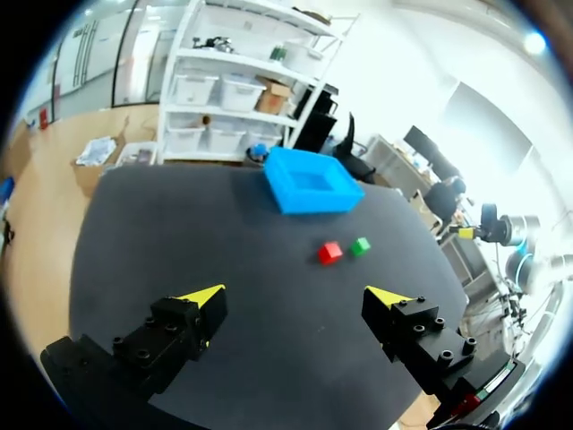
Q1. From the camera, how far is the point at x=331, y=176, in mm?
A1. The point at x=331, y=176 sits about 570 mm away.

Q2. Find the distance between the red cube at x=329, y=253 and the camera. Use mm.
A2. Approximately 349 mm.

Q3. Which object, the point at x=380, y=150 or the point at x=386, y=90, has more distance to the camera?
A3. That's the point at x=380, y=150.

Q4. The point at x=205, y=309 or the point at x=235, y=254: which one is farther away from the camera?
A4. It would be the point at x=235, y=254.

